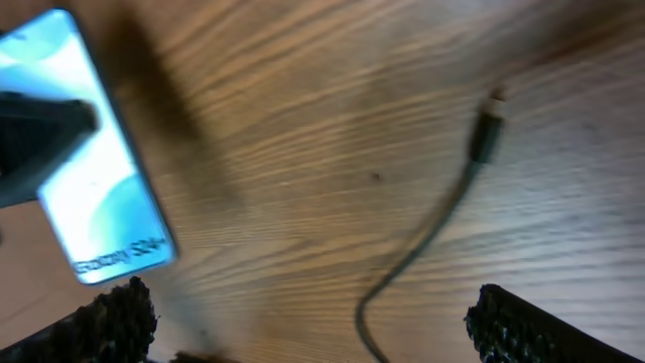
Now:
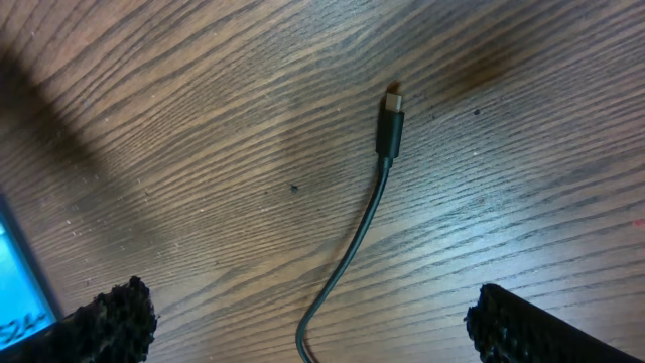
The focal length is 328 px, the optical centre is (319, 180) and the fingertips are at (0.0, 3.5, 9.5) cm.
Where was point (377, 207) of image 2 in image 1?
[457, 207]
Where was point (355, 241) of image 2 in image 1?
[427, 236]
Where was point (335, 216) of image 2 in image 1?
[412, 209]
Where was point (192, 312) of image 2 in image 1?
[261, 271]
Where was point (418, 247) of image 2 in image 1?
[494, 252]
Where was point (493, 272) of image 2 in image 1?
[572, 292]
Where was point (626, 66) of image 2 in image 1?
out of view
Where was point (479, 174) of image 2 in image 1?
[578, 192]
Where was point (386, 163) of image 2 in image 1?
[474, 167]
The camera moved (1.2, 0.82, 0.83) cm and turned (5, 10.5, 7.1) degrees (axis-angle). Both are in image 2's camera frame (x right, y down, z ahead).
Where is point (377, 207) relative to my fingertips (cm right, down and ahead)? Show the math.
In image 1: (457, 207)
Lens distortion: small, but the point shifts too little to triangulate reliably
Depth ≈ 17.0 cm
Right of the camera = (x - centre x) * depth / focal length = (377 - 319) * 17.0 / 328 = 3.0 cm
Down from the camera = (y - centre y) * depth / focal length = (207 - 180) * 17.0 / 328 = 1.4 cm
Offset = (right, down, depth) - fingertips = (3.0, 1.4, 17.0) - (0.0, 3.5, 9.5) = (3.0, -2.1, 7.5) cm
Is that point where the fingertips would close? no
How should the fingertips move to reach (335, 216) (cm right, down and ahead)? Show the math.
In image 1: (412, 209)
Lens distortion: small
Without the rotation = (412, 209) rotated by (-5, -10.5, -7.1) degrees = (355, 229)
Disparity in x = 355 - 335 = 20 px
Pixels from centre = 355 - 319 = 36 px
Depth = (focal length * move right - pixels from centre * move ahead) / disparity = (328 * 1.2 - 36 * 0.83) / 20 = (393.6 - 29.88) / 20 = 363.72 / 20 = 18.2 cm
Right of the camera = (x - centre x) * depth / focal length = (335 - 319) * 18.2 / 328 = 0.9 cm
Down from the camera = (y - centre y) * depth / focal length = (216 - 180) * 18.2 / 328 = 2.0 cm
Offset = (right, down, depth) - fingertips = (0.9, 2.0, 18.2) - (0.0, 3.5, 9.5) = (0.9, -1.5, 8.7) cm
Is that point where the fingertips would close? no
